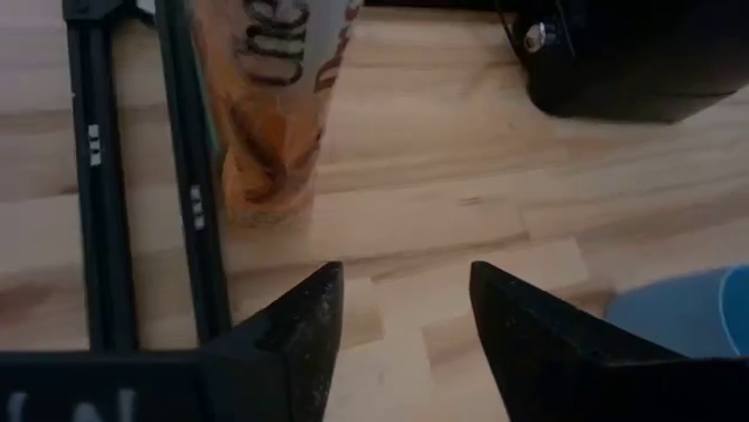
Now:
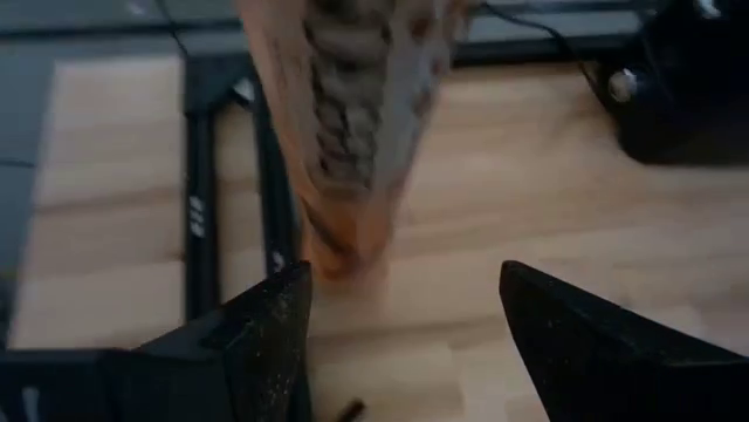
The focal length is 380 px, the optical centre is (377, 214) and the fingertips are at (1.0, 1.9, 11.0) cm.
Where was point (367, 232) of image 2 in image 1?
[297, 134]
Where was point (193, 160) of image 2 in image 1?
[86, 77]
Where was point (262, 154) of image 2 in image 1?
[173, 80]
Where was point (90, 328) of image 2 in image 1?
out of view
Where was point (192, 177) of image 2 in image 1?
[87, 100]
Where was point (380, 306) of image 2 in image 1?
[306, 239]
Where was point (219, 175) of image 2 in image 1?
[121, 100]
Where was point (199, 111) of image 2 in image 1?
[91, 21]
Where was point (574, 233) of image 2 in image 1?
[486, 175]
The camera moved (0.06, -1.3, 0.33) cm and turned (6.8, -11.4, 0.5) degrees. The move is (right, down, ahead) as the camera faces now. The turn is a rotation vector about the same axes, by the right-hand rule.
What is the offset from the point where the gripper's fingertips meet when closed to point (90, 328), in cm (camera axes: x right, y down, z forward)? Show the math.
In image 1: out of view, so can't triangulate
Depth by eye ≈ 23.6 cm
Right of the camera ≈ -18.0 cm
Down from the camera ≈ 7.2 cm
Offset = (right, down, depth) − fingertips = (-18.0, 7.2, 23.6) − (1.0, 1.9, 11.0) = (-19.0, 5.3, 12.6) cm
Between the fingers? no
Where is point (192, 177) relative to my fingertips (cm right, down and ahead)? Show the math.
In image 1: (87, 100)
Lens distortion: small, but the point shifts too little to triangulate reliably
Depth by eye ≈ 27.5 cm
Right of the camera = (x − centre x) × depth ÷ focal length = (192 − 377) × 27.5 ÷ 380 = -13.4 cm
Down from the camera = (y − centre y) × depth ÷ focal length = (177 − 214) × 27.5 ÷ 380 = -2.7 cm
Offset = (right, down, depth) − fingertips = (-13.4, -2.7, 27.5) − (1.0, 1.9, 11.0) = (-14.4, -4.6, 16.5) cm
Between the fingers? no
